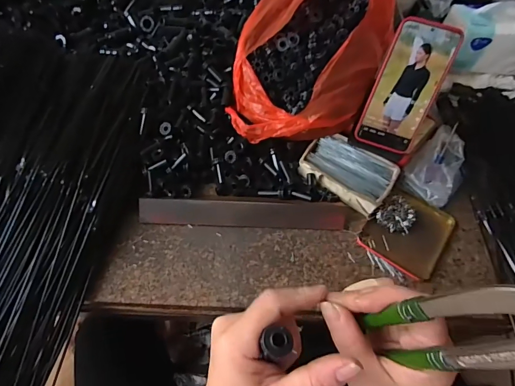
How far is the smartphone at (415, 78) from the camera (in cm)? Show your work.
Edges: (438, 22), (381, 152)
Physical size parallel to the image plane ≈ 19.0 cm
Apparent size = √((438 − 381)² + (152 − 22)²) = 142 px
Focal length ≈ 360 px
Depth = focal length × physical size ÷ apparent size = 360 × 19.0 ÷ 142 = 48.2 cm
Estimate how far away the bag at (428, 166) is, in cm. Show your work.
Edges: (454, 129), (410, 194)
Physical size parallel to the image plane ≈ 11.5 cm
Apparent size = √((454 − 410)² + (194 − 129)²) = 78 px
Depth = focal length × physical size ÷ apparent size = 360 × 11.5 ÷ 78 = 53.1 cm
